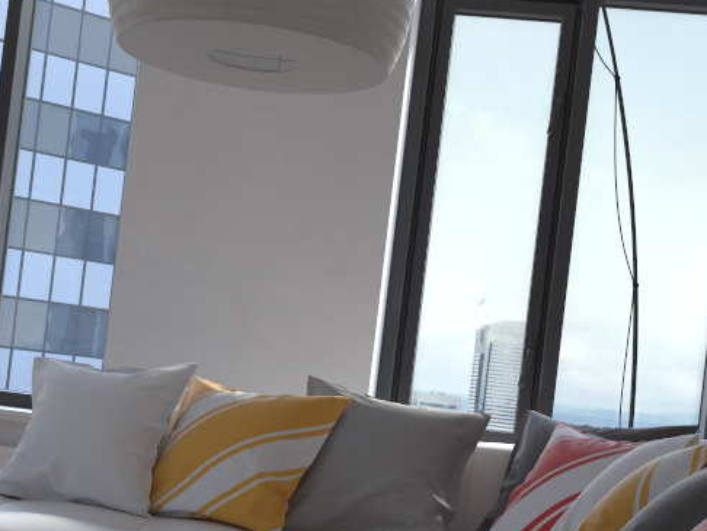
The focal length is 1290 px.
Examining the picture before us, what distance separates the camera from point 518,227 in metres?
5.15

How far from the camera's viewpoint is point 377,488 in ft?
11.3

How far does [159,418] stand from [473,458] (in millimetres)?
911

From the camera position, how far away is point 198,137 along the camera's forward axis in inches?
190

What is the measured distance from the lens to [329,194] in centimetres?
476

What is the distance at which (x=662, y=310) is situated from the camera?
5064 mm

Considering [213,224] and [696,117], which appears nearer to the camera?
[213,224]

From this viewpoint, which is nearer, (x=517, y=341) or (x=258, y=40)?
(x=258, y=40)

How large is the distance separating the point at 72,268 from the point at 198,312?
0.82 metres

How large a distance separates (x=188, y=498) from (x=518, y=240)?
2.16 m

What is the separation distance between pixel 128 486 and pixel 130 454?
95 millimetres

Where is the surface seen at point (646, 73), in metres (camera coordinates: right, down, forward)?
(1.14, -0.74, 5.16)

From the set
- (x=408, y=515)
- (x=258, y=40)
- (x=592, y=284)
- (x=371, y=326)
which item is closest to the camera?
(x=258, y=40)

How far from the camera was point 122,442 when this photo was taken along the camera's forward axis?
3.52m

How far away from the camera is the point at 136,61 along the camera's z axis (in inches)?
211

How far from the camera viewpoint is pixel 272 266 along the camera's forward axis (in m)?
4.75

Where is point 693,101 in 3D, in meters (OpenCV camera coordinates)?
(1.32, -0.63, 5.14)

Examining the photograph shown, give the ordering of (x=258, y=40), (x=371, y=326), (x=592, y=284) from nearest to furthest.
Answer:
(x=258, y=40), (x=371, y=326), (x=592, y=284)

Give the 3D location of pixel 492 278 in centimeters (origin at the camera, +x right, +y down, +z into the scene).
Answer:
(55, 5, 514)

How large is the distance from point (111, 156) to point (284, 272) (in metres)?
1.06

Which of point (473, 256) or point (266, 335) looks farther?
point (473, 256)

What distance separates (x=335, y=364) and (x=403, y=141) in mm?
929

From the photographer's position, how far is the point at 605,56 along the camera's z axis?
518cm
